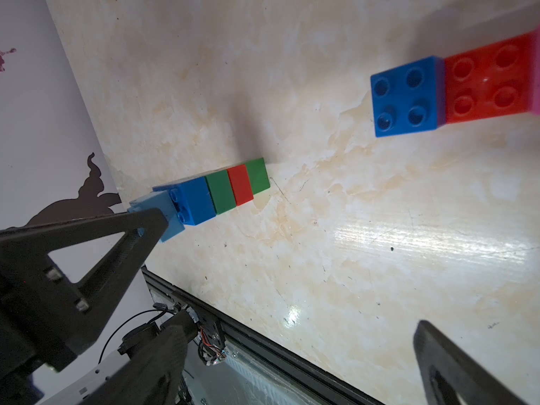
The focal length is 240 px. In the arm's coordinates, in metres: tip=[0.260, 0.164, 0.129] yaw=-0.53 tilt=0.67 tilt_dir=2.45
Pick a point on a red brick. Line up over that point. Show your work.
Red brick: at (488, 82)
Spot straight below the gripper: (398, 226)
Offset right in the picture ≈ 0.037 m
Offset up in the picture ≈ 0.093 m
Picture right, in the arm's axes = (cos(yaw), sin(yaw)) = (cos(-0.53), sin(-0.53)) = (0.863, -0.506)
Picture up, in the arm's axes = (-sin(yaw), cos(yaw)) = (0.506, 0.863)
Move = offset right · picture right + offset up · picture up = 0.037 · (0.863, -0.506) + 0.093 · (0.506, 0.863) = (0.079, 0.062) m
Goal = tip + move = (0.260, 0.164) + (0.079, 0.062) = (0.339, 0.226) m
Length of the move = √(0.079² + 0.062²) = 0.100 m
Already lined up (within 0.02 m)? 0.100 ≥ 0.02, so no
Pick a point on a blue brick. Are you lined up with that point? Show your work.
Blue brick: at (404, 97)
Spot straight below the gripper: (398, 226)
Offset right in the picture ≈ 0.004 m
Offset up in the picture ≈ 0.086 m
Picture right, in the arm's axes = (cos(yaw), sin(yaw)) = (cos(-0.53), sin(-0.53)) = (0.863, -0.506)
Picture up, in the arm's axes = (-sin(yaw), cos(yaw)) = (0.506, 0.863)
Move = offset right · picture right + offset up · picture up = 0.004 · (0.863, -0.506) + 0.086 · (0.506, 0.863) = (0.047, 0.072) m
Goal = tip + move = (0.260, 0.164) + (0.047, 0.072) = (0.307, 0.236) m
Length of the move = √(0.047² + 0.072²) = 0.086 m
Lined up (within 0.02 m)? 0.086 ≥ 0.02, so no
